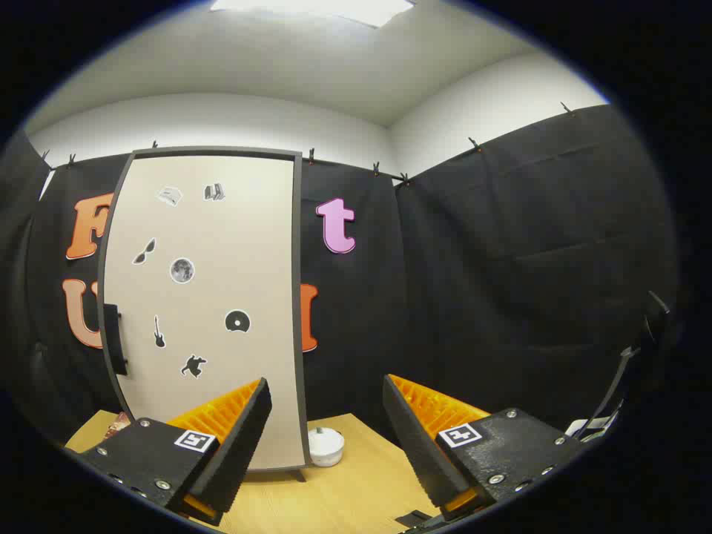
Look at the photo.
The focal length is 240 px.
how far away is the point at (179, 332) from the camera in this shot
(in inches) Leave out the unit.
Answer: 12.7
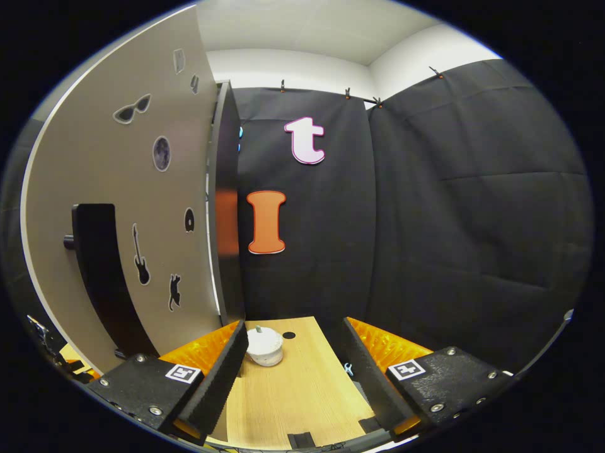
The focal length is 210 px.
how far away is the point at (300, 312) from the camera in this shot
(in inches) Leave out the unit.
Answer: 38.1
